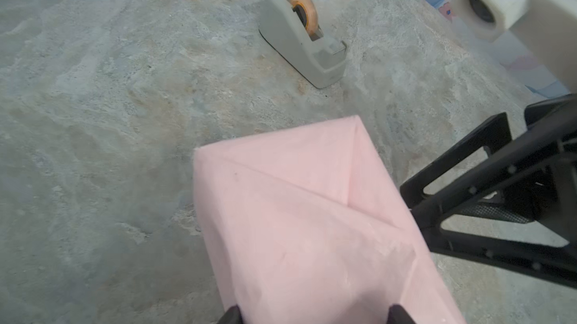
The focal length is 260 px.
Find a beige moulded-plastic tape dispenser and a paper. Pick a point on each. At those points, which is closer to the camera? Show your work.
Beige moulded-plastic tape dispenser: at (314, 52), depth ≈ 31.3 cm
Paper: at (317, 248), depth ≈ 9.7 cm
Depths: 9.7 < 31.3
Closer to the camera: paper
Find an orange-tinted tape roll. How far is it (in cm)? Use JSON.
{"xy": [301, 0], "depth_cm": 30.4}
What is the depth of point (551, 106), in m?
0.127
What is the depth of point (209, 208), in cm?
10.2
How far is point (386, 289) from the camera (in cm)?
9.8
